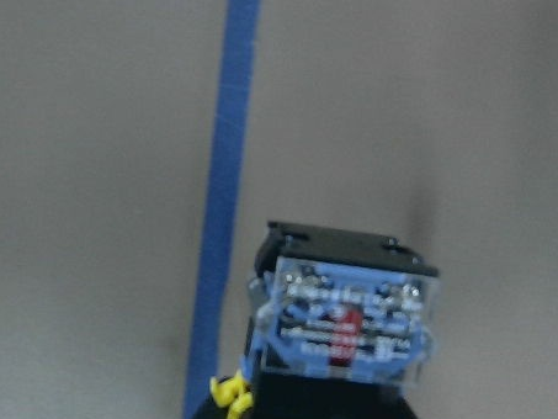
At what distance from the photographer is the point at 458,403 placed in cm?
18.6

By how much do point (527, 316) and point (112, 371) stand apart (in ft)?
0.43

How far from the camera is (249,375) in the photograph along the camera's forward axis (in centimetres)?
13.2

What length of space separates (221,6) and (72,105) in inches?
2.15

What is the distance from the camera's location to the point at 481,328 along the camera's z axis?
183mm

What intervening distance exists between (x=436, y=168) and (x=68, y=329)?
12.6 cm

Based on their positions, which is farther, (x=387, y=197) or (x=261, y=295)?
(x=387, y=197)

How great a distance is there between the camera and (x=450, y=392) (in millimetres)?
185

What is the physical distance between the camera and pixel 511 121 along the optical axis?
0.580 feet

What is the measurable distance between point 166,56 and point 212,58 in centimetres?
1.4

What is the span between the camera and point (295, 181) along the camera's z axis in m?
0.18

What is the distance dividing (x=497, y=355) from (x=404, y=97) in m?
0.09

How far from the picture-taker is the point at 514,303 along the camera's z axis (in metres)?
0.18

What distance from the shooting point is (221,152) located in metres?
0.17

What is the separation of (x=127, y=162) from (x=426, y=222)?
0.09m

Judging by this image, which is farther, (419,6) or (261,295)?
(419,6)

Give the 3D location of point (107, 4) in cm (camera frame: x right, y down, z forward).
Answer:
(-5.2, -6.2, 17.0)

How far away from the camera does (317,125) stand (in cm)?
17.5

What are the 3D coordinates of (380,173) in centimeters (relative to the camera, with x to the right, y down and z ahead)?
(3.1, -1.1, 17.7)

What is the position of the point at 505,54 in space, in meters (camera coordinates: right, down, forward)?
(0.068, -0.047, 0.175)

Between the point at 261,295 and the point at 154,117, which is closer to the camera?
the point at 261,295
